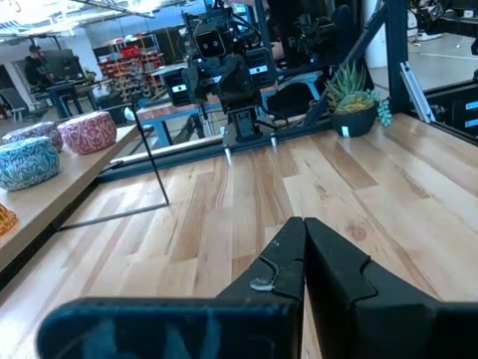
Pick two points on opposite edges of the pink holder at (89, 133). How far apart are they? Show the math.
True size ≈ 4.6 cm
Edges: (82, 115), (95, 151)
Size in pixels = √((95 − 82)² + (151 − 115)²) = 38 px
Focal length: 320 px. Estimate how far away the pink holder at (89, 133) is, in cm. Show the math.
Depth = focal length × true size ÷ size in pixels = 320 × 4.6 ÷ 38 = 38.7 cm
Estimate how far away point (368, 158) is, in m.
0.571
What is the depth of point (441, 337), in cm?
3.6
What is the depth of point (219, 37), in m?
0.538
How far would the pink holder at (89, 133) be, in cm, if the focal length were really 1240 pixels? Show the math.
Depth = focal length × true size ÷ size in pixels = 1240 × 4.6 ÷ 38 = 150.1 cm
